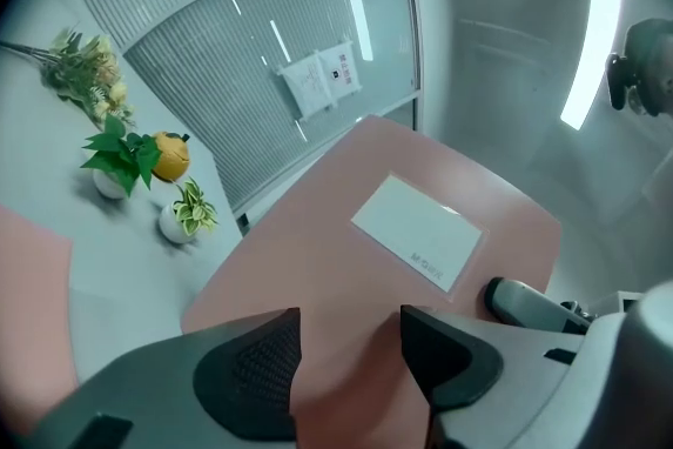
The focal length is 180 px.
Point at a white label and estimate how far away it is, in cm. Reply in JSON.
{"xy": [417, 229], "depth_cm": 9.2}
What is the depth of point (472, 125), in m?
1.84
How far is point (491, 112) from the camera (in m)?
1.54
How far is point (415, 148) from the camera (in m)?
0.11
